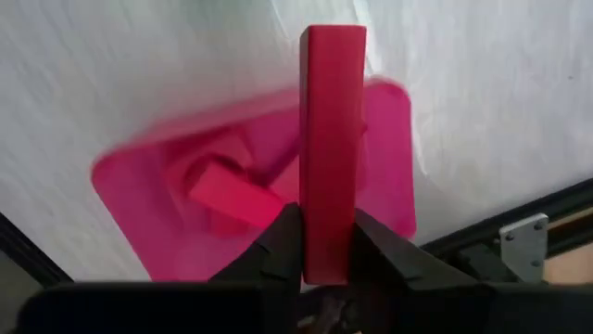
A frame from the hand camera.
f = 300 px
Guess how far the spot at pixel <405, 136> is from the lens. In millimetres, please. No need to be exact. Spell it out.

One hundred ninety millimetres.

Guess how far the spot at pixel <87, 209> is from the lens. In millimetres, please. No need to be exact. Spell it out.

Two hundred fifty-eight millimetres.

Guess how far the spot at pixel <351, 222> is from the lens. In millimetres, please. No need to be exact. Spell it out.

Eighty-seven millimetres.

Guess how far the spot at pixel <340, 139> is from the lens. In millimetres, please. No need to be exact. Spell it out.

Seventy-eight millimetres.

